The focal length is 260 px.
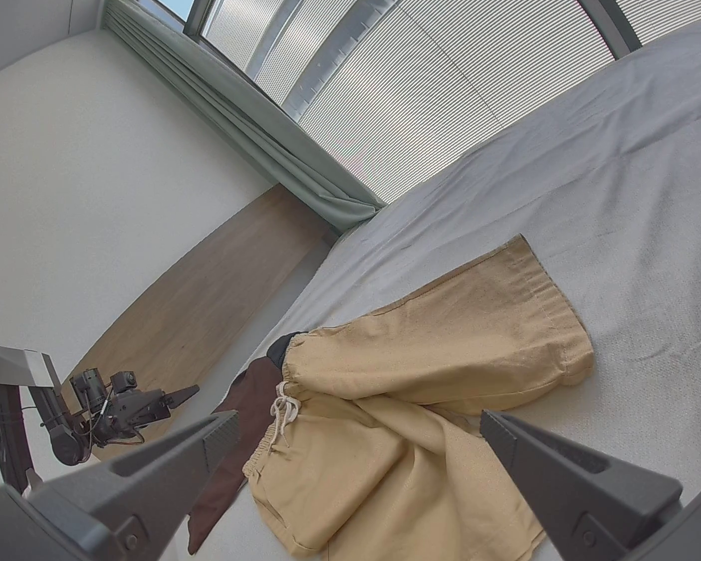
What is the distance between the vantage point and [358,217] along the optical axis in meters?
1.282

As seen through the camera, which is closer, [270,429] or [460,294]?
[460,294]

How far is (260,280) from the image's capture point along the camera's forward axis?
3.725 ft

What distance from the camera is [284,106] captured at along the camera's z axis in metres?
1.176

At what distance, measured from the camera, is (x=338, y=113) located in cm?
110.9

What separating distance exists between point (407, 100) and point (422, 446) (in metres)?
1.214

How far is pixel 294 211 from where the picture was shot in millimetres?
1387

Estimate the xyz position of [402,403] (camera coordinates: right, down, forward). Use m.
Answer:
(0.049, 0.118, 0.231)

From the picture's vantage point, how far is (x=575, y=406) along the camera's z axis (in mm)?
133

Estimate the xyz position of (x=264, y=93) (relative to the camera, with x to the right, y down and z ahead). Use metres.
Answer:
(-0.459, -0.980, 1.149)

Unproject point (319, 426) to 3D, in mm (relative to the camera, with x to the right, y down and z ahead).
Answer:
(-46, 210, 342)

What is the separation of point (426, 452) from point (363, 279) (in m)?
0.500

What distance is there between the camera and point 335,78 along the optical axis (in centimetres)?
100.7

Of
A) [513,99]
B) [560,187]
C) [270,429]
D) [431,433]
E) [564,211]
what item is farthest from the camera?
[513,99]

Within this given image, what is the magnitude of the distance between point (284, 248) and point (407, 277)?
35.58 inches

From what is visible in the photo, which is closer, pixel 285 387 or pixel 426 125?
pixel 285 387

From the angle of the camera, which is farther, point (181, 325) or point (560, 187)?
point (181, 325)

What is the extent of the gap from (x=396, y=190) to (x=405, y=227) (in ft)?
2.029

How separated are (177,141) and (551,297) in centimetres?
164.7

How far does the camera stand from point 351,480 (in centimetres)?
21.2

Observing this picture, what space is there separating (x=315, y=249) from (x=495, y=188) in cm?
105.7

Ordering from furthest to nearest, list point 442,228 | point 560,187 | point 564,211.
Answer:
point 442,228 > point 560,187 > point 564,211

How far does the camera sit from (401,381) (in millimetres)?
226
